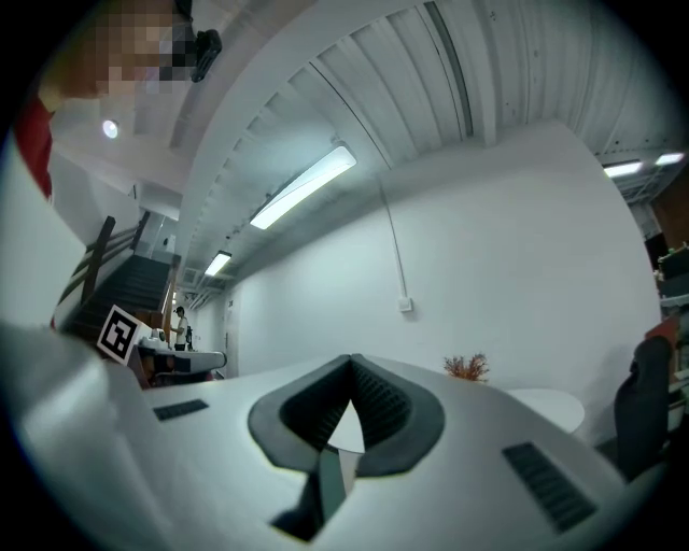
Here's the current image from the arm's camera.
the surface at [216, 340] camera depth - 139.3 inches
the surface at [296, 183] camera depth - 43.3 inches
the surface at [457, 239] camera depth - 37.5 inches
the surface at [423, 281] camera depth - 40.7 inches
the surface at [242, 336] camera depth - 98.7 inches
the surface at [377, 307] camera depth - 46.8 inches
